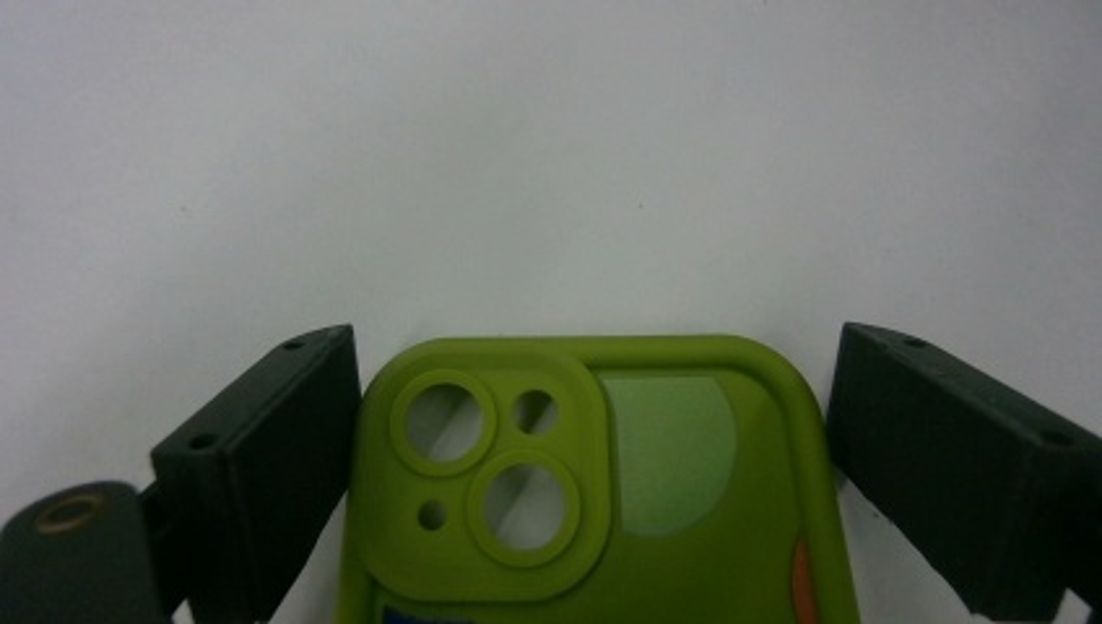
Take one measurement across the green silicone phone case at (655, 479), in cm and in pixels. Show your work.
Actual size ≈ 6.8 cm
Edge pixels: (352, 479), (830, 479)
Size in pixels = 830 - 352 = 478 px
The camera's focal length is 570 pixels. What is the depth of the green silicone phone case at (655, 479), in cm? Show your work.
Distance = focal length × actual size / size in pixels = 570 × 6.8 / 478 = 8.1 cm
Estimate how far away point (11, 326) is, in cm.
11.3
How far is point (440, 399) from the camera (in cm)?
8.7
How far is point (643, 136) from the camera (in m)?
0.128
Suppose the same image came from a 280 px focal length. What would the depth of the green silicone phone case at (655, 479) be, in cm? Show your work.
Distance = focal length × actual size / size in pixels = 280 × 6.8 / 478 = 4.0 cm
